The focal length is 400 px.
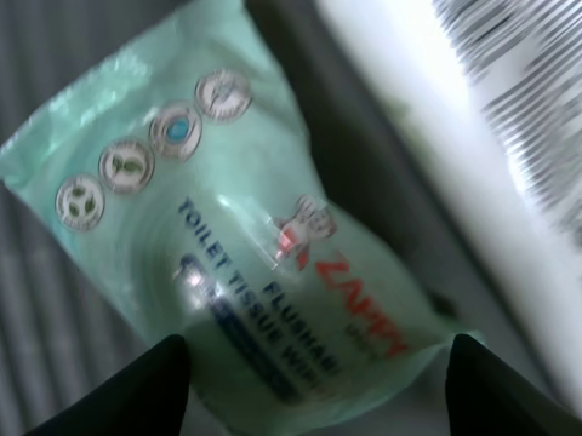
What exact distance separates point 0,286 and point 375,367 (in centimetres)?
12.5

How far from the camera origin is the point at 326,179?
12.1 cm

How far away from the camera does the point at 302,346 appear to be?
0.09 metres

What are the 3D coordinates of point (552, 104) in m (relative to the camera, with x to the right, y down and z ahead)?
(0.057, -0.025, 0.083)

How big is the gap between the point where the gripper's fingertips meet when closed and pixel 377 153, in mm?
63

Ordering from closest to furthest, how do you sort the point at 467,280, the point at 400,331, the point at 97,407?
the point at 97,407
the point at 400,331
the point at 467,280

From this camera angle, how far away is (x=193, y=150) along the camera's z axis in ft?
0.30

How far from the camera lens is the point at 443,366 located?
0.08 meters

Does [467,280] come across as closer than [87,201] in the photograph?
No

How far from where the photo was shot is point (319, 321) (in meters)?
0.09

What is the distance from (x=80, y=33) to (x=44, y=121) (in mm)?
34

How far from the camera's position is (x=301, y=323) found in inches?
3.50

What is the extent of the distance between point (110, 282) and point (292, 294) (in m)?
0.05

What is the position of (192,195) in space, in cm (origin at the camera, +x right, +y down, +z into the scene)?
(-2.2, -0.5, 9.1)

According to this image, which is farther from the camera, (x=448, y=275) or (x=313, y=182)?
(x=448, y=275)

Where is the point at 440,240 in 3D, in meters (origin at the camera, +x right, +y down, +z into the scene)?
(0.047, 0.007, 0.120)

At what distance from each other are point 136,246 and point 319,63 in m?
0.07

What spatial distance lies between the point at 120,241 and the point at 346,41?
0.08 m

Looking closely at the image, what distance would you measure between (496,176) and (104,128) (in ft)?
0.31

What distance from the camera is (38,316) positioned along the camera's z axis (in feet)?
0.44

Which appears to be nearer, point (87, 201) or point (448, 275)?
point (87, 201)

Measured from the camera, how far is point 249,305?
0.293 ft

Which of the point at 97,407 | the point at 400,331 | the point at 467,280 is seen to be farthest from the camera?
the point at 467,280

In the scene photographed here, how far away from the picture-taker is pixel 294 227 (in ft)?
0.29

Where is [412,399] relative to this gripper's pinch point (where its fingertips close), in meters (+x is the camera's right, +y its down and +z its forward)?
(0.036, 0.025, 0.030)

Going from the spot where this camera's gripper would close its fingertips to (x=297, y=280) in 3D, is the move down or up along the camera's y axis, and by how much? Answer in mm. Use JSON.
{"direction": "up", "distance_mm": 20}

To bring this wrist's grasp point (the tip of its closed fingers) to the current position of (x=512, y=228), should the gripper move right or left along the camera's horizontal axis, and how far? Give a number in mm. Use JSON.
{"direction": "right", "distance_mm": 51}
